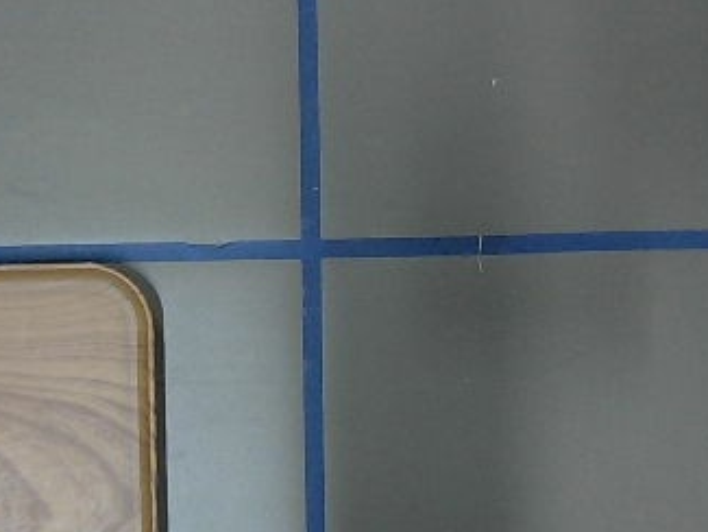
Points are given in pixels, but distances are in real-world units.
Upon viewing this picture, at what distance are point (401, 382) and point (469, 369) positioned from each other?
0.036 metres

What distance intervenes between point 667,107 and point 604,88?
3.5cm

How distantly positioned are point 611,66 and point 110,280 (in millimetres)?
283

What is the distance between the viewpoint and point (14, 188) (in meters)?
0.514

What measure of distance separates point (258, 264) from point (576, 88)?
0.622 ft

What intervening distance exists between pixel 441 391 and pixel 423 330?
0.110 feet

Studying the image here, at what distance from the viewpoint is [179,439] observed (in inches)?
20.56

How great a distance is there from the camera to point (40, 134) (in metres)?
0.515

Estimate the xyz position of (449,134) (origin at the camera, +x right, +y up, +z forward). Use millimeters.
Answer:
(50, 69, 531)

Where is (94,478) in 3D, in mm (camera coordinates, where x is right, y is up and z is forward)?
(-135, -111, 517)

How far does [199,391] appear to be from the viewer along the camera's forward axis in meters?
0.523

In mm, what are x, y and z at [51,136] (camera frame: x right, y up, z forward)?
(-157, 67, 515)

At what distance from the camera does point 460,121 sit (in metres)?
0.531

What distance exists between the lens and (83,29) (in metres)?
0.515

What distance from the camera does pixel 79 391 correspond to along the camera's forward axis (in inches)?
20.32

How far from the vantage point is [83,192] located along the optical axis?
517 millimetres

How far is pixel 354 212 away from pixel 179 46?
0.408 feet

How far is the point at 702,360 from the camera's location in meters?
0.542
